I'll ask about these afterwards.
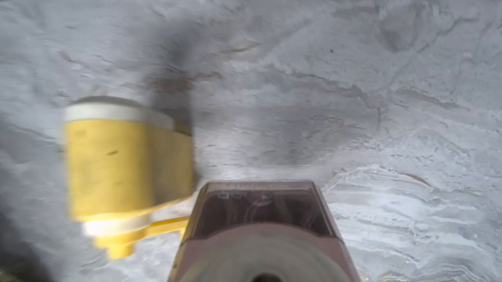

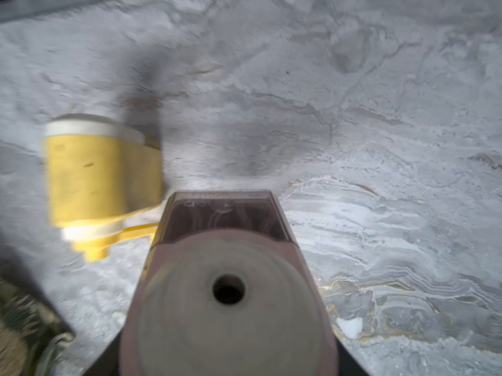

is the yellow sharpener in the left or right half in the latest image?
Left.

